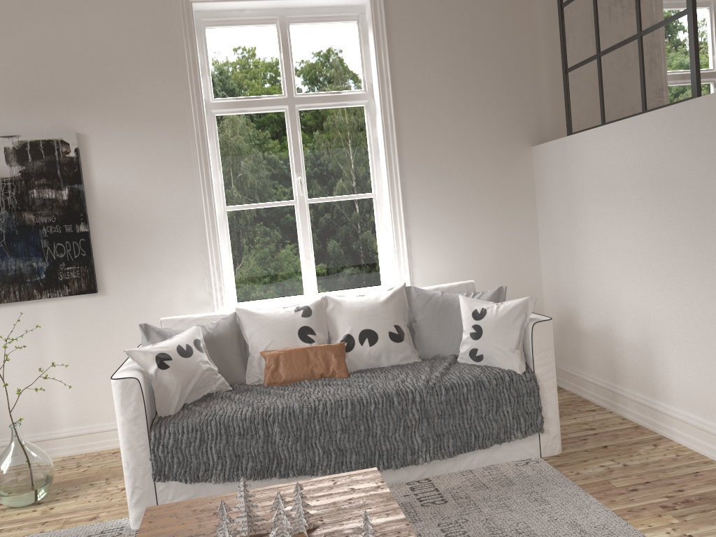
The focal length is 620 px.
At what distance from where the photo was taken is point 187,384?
2706 mm

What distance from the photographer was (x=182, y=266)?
3.63m

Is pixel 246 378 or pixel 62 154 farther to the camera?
pixel 62 154

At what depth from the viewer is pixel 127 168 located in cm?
354

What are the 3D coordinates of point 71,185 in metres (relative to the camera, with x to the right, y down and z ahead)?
(-1.59, -0.46, 3.45)

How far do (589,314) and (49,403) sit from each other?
3121 mm

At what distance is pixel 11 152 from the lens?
11.1ft

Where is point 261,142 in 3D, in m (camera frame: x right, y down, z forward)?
(-0.60, -0.78, 3.88)

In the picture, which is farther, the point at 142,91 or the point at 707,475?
the point at 142,91

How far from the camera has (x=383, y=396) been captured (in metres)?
2.70

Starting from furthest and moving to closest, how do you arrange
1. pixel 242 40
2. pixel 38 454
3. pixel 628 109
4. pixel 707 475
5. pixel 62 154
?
pixel 242 40
pixel 62 154
pixel 628 109
pixel 38 454
pixel 707 475

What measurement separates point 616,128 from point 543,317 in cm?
105

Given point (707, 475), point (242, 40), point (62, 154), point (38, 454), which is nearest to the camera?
point (707, 475)

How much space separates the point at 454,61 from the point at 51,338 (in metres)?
2.91

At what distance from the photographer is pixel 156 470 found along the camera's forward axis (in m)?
2.52

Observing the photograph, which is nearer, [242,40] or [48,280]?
[48,280]

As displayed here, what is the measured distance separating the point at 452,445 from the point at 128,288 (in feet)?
6.71

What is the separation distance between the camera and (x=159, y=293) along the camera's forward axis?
3609 mm

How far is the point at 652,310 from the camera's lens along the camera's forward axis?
299 cm

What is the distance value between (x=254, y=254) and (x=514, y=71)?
201 centimetres

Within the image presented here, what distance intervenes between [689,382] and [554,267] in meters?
1.23

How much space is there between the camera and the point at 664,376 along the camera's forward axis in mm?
2953

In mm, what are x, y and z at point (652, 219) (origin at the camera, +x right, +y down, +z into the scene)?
(1382, -232, 2915)
